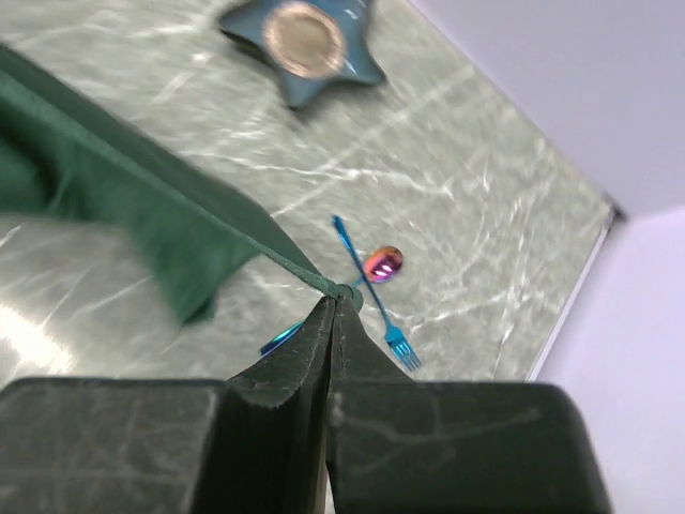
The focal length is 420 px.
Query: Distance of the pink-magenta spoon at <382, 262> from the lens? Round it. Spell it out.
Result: fifty-three centimetres
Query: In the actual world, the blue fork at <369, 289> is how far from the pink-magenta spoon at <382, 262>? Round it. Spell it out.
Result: four centimetres
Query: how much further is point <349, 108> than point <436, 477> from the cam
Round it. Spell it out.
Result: fifty-four centimetres
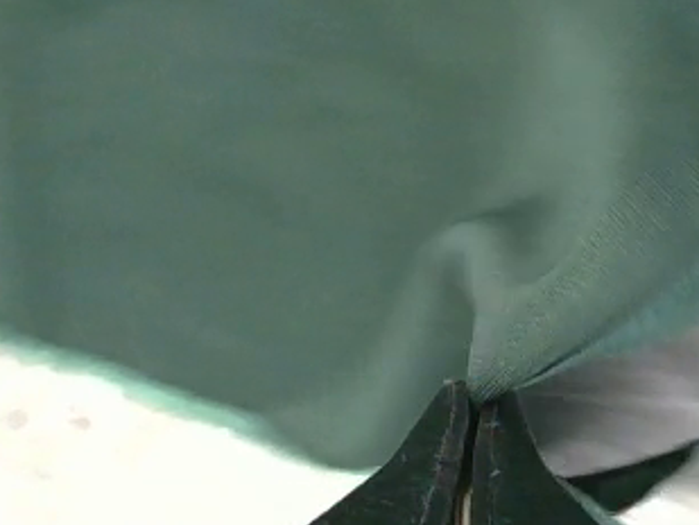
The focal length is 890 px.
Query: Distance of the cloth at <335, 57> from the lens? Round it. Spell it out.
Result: twenty-one centimetres
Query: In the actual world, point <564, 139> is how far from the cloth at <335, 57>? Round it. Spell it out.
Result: six centimetres
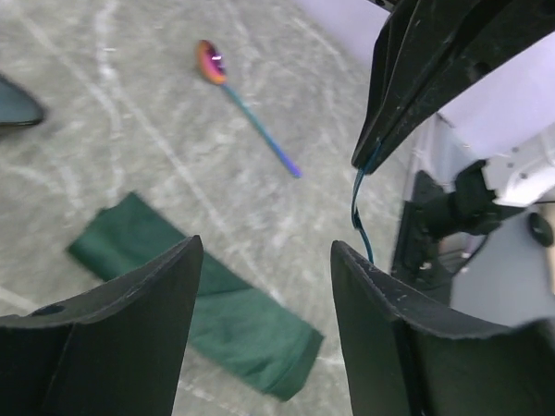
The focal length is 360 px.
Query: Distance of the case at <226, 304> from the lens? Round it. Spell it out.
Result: thirty-four centimetres
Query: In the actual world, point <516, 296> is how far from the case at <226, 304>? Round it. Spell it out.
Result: sixty centimetres
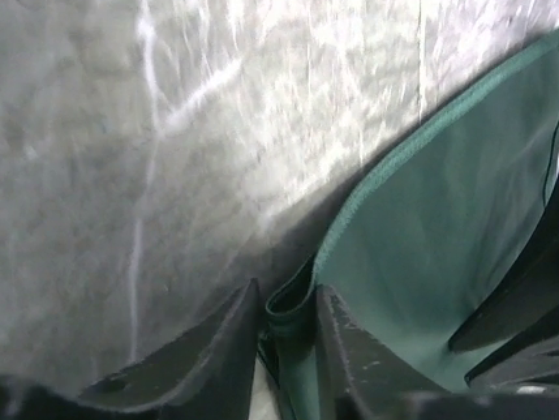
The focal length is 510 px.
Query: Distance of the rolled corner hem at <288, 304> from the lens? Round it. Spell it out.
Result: sixteen centimetres
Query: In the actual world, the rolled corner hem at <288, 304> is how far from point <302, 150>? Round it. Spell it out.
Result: five centimetres
